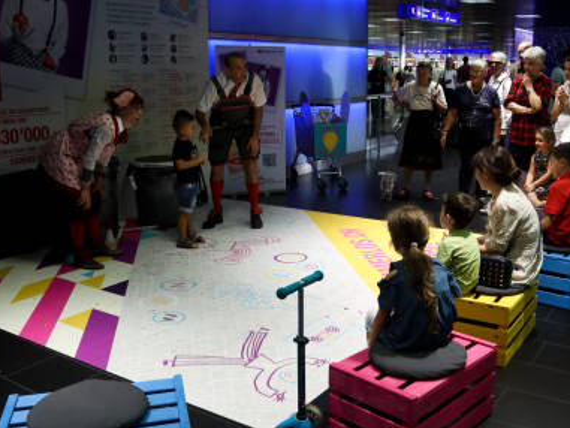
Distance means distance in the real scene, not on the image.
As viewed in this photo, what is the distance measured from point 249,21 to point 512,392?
6494mm

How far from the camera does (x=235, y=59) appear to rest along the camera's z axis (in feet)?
19.7

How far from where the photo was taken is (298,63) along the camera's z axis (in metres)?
9.29

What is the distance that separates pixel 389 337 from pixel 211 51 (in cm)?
584

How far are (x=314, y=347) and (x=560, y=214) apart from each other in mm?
2007

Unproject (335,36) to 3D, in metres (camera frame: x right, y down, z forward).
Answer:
(0.85, -2.93, 9.98)

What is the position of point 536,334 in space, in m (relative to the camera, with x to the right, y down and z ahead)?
(1.62, 0.78, 3.78)

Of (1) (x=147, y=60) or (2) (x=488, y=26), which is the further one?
(2) (x=488, y=26)

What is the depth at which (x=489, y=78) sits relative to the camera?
7.91 m

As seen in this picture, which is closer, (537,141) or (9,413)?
(9,413)

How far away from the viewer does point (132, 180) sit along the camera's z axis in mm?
5929

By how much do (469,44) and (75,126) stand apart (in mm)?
28008

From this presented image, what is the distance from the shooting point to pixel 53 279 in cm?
500

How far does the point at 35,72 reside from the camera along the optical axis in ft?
18.7

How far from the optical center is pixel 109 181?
6.39m

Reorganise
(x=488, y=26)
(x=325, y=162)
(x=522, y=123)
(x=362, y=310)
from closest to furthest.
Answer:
(x=362, y=310) < (x=522, y=123) < (x=325, y=162) < (x=488, y=26)

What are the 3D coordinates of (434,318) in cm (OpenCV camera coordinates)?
(64, 44, 255)

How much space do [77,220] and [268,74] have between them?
11.2 ft

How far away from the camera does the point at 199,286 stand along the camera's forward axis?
15.6 ft

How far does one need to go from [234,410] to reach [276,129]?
5.28m

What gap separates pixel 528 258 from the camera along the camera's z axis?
353 centimetres

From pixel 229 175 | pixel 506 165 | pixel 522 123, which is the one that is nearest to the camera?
pixel 506 165

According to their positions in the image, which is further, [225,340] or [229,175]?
[229,175]
